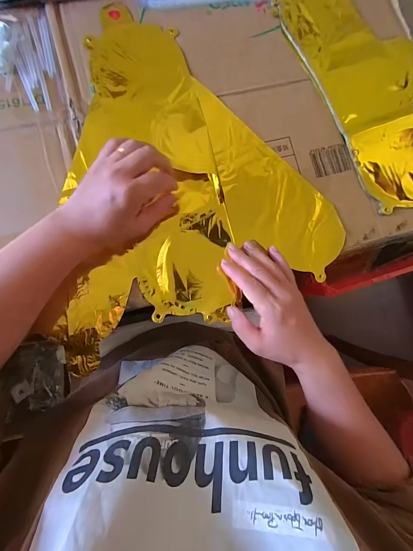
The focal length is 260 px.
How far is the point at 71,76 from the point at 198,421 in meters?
0.44

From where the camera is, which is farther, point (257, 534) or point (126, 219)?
point (126, 219)

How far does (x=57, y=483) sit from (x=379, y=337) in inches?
63.86

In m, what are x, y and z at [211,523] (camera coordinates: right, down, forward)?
(0.003, 0.166, 0.176)

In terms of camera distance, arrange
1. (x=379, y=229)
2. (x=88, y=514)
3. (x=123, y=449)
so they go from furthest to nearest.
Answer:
(x=379, y=229) > (x=123, y=449) > (x=88, y=514)

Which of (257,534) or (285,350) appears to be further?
(285,350)

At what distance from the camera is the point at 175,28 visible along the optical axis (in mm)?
351

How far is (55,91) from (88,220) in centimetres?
21.3

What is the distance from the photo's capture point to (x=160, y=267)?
311mm

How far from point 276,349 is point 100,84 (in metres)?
0.40

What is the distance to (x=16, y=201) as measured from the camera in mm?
302

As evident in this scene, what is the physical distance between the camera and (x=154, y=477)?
0.18 meters

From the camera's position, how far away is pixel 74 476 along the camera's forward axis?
177mm

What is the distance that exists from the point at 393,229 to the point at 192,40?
1.279 feet

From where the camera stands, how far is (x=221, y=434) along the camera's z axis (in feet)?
0.74

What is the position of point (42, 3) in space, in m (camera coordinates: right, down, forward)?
(-0.223, -0.369, 0.336)

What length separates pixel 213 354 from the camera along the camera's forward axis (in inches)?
15.53

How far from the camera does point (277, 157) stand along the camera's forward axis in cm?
34.5

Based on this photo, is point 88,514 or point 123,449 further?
point 123,449

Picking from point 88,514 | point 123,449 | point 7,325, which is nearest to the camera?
point 88,514

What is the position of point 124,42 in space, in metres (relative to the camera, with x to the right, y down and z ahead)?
(-0.112, -0.318, 0.340)

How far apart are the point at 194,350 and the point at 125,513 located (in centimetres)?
22.9

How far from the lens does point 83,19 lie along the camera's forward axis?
33.7 centimetres
